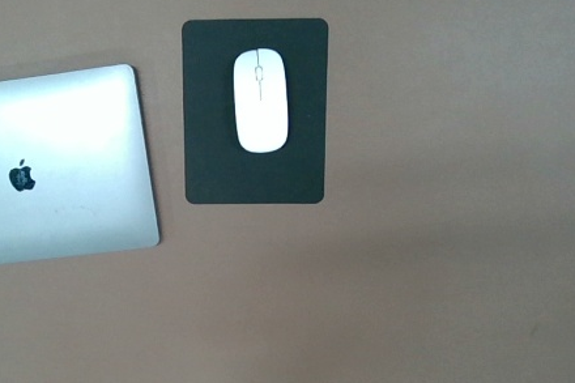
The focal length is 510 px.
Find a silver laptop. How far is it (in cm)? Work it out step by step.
Location: (20, 169)
Endpoints: (6, 82), (30, 259)
Apparent size = √((30 - 6)² + (259 - 82)²) = 179 px
True size ≈ 21.0 cm
Distance = focal length × true size / apparent size = 510 × 21.0 / 179 = 59.8 cm
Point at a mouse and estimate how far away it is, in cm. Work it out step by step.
Location: (260, 99)
Endpoints: (261, 49), (261, 152)
Apparent size = 152 - 49 = 103 px
True size ≈ 11.3 cm
Distance = focal length × true size / apparent size = 510 × 11.3 / 103 = 56.0 cm
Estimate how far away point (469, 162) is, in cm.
59.2
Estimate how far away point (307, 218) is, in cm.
60.8
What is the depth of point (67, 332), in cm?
64.1
